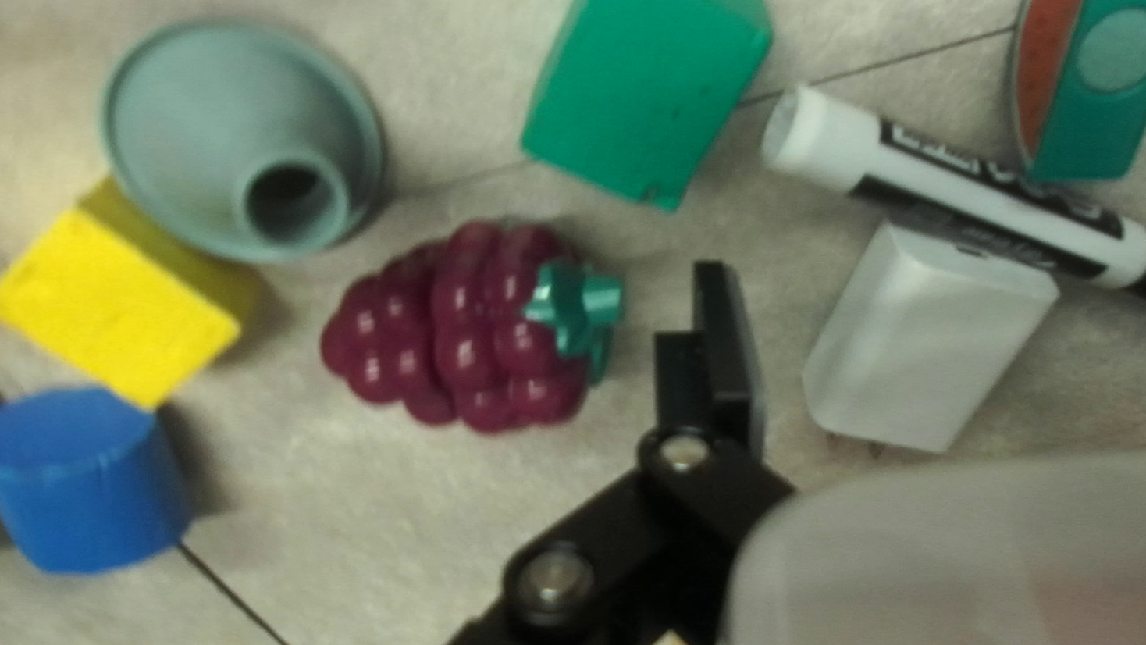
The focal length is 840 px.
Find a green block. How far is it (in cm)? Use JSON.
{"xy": [648, 62], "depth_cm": 14.4}
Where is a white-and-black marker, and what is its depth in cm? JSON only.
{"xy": [998, 204], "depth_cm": 18.0}
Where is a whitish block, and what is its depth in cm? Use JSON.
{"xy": [920, 347], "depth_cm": 19.4}
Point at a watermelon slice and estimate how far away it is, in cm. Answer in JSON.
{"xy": [1132, 46], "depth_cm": 15.1}
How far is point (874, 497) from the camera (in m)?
0.083
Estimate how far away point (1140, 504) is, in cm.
8.1
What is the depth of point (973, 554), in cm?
7.7
